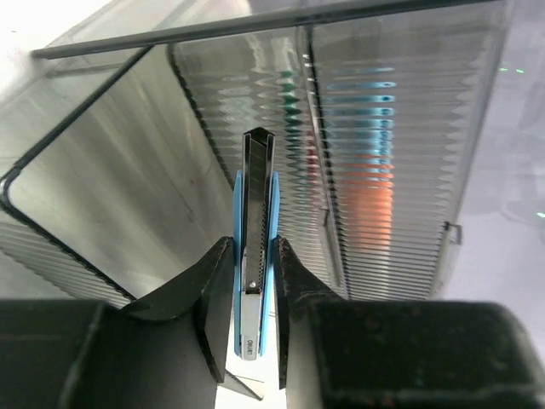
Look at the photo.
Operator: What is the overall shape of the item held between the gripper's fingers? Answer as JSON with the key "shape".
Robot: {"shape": "long and thin"}
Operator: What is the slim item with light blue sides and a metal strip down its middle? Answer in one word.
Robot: Knife
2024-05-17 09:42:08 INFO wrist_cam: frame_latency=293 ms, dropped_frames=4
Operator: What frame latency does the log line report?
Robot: The log line reports a frame latency of 293 ms.
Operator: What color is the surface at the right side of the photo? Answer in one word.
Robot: White
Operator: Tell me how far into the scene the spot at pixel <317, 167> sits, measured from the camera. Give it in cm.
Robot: 14.0 centimetres
